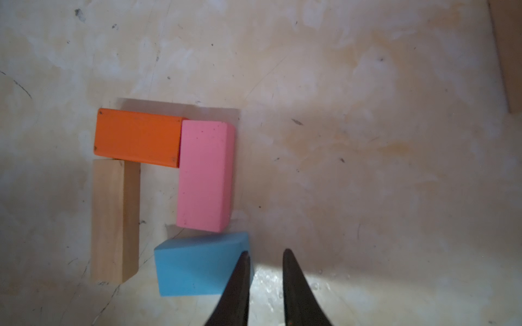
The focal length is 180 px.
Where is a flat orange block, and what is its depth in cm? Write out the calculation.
Location: (138, 138)
Edges: (135, 161), (142, 112)
Apparent size = √((142 - 135)² + (161 - 112)²) = 49 px
Actual size ≈ 2.9 cm
Depth = focal length · actual size / apparent size = 180 · 2.9 / 49 = 10.7 cm
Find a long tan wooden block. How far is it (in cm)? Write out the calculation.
Location: (114, 220)
Edges: (114, 284), (116, 160)
Apparent size = √((116 - 114)² + (284 - 160)²) = 124 px
Actual size ≈ 7.6 cm
Depth = focal length · actual size / apparent size = 180 · 7.6 / 124 = 11.0 cm
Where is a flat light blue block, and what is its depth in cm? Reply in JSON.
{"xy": [195, 267], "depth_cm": 11.0}
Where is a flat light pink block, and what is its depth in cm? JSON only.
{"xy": [204, 176], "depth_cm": 10.8}
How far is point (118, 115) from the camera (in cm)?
11.7
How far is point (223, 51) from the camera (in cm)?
12.2
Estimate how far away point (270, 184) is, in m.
0.117
